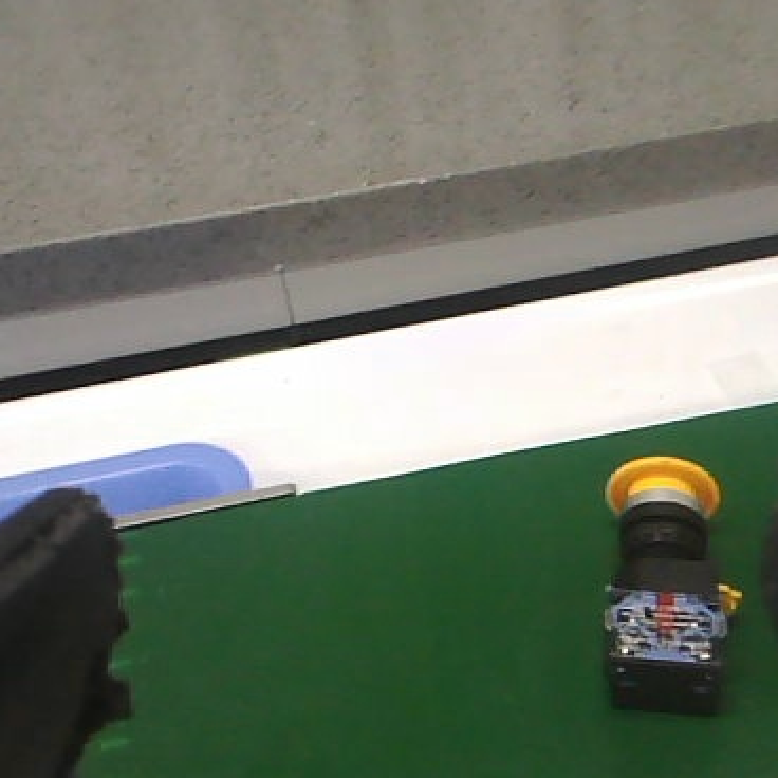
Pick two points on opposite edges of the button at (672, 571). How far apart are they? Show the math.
Actual size ≈ 8.7 cm
Edge pixels: (670, 711), (674, 457)
Apparent size = √((674 − 670)² + (711 − 457)²) = 254 px
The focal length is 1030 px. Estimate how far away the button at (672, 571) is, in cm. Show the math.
Distance from the camera = focal length × actual size / apparent size = 1030 × 8.7 / 254 = 35.3 cm
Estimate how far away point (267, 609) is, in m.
0.366
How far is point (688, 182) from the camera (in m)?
0.569
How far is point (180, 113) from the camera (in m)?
0.619
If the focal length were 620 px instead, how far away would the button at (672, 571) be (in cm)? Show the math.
Distance from the camera = focal length × actual size / apparent size = 620 × 8.7 / 254 = 21.2 cm
